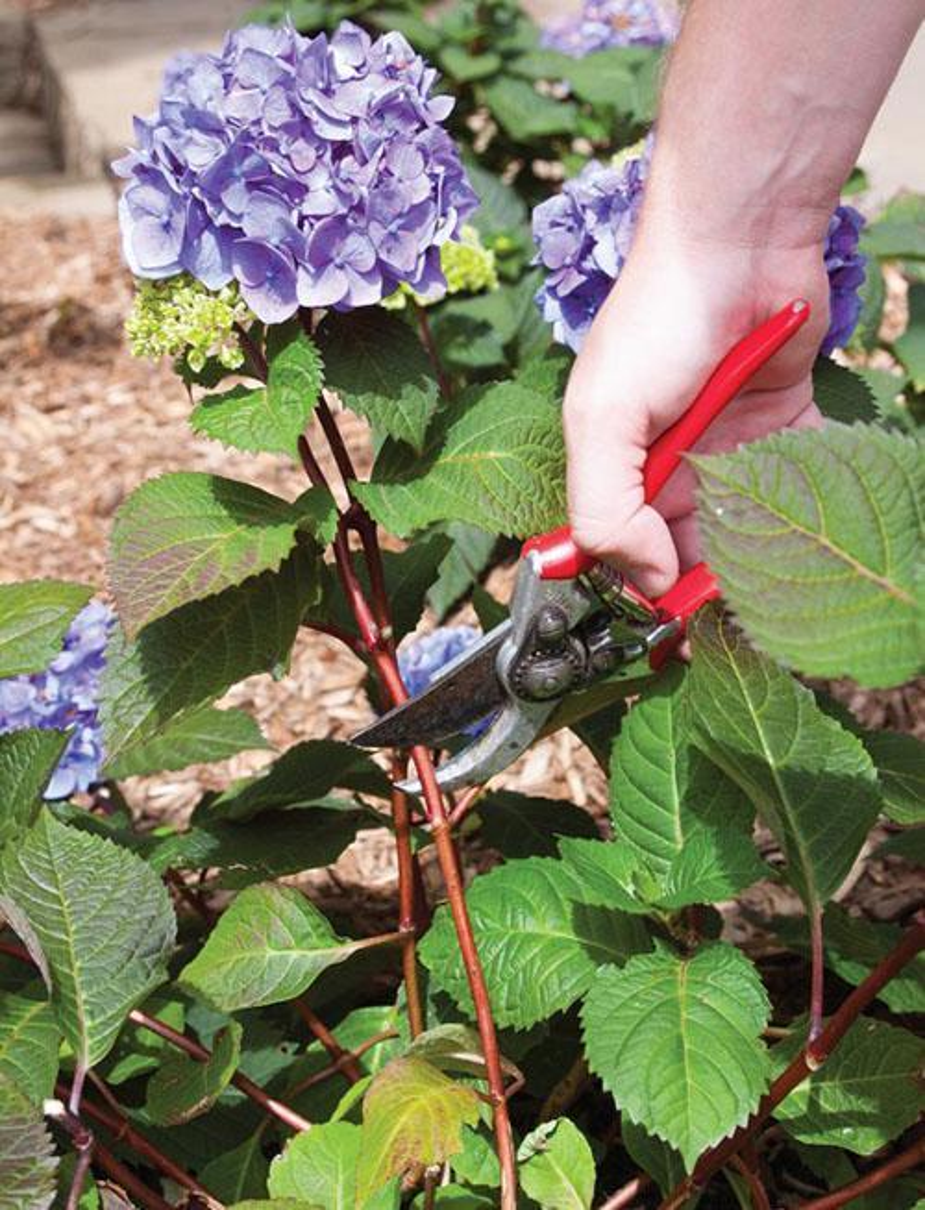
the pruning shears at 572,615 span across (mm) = 56
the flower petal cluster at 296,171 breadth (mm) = 111
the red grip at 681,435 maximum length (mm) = 126
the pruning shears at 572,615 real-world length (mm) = 210
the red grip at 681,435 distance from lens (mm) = 858
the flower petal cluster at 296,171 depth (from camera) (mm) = 869
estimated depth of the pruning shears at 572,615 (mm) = 856
